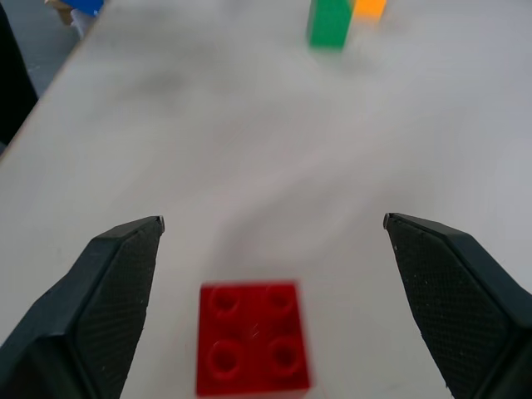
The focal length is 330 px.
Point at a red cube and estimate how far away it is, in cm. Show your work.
Location: (253, 337)
Opposite edges: (198, 340), (302, 335)
Size in the image = √((302 - 198)² + (340 - 335)²) = 104 px
Real size ≈ 3.3 cm
Distance from the camera = focal length · real size / size in the image = 330 · 3.3 / 104 = 10.5 cm
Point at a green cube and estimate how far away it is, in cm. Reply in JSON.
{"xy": [330, 22], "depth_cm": 28.6}
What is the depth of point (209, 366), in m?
0.096
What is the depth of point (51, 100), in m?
0.234
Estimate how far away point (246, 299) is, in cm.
11.1
